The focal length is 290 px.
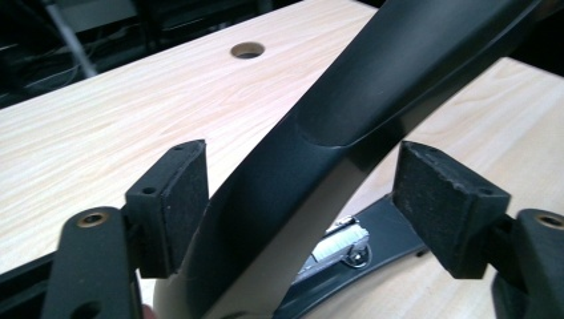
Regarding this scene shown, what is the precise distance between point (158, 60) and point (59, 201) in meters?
0.237

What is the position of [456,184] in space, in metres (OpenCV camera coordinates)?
(0.048, 0.007, 0.078)

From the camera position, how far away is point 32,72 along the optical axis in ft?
5.041

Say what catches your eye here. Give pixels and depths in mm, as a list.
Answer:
- glossy black desk stapler [373,87]: 90 mm

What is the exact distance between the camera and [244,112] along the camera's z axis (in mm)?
326

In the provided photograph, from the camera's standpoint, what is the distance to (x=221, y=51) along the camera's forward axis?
42.0 centimetres

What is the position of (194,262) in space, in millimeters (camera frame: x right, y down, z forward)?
(-29, 35, 96)

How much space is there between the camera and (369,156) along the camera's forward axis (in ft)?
0.271

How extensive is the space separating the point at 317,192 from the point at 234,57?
1.203ft

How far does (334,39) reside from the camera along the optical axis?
1.432ft

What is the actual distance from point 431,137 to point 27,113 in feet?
1.493

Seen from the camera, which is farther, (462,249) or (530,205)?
(530,205)

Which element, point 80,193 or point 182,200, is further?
point 80,193

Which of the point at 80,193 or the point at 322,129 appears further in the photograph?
the point at 80,193

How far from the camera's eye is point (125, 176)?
0.884 feet

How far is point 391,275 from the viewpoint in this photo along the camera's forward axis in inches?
8.00

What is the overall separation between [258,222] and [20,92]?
5.352 feet

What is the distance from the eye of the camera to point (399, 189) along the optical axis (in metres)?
0.108
